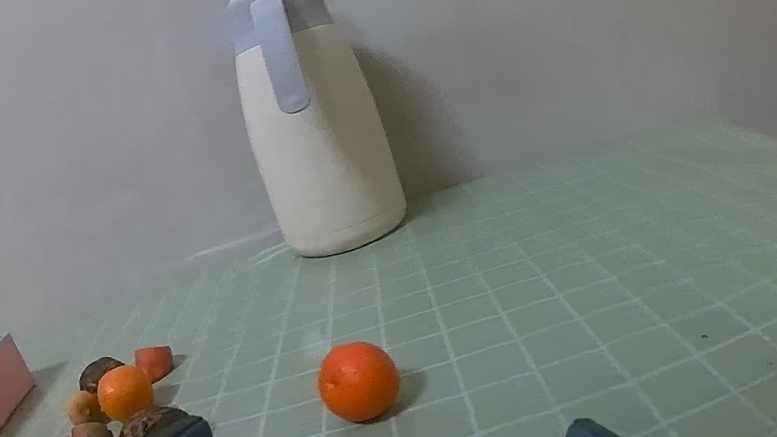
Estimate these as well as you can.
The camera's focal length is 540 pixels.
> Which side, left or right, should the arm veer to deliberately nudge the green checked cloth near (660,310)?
Right
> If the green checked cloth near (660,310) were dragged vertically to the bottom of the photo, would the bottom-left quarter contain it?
No
